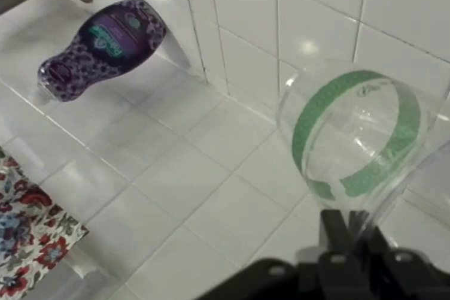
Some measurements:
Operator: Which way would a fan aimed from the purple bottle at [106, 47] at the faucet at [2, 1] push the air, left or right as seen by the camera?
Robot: Left
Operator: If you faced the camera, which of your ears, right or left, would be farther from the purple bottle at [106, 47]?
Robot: Left
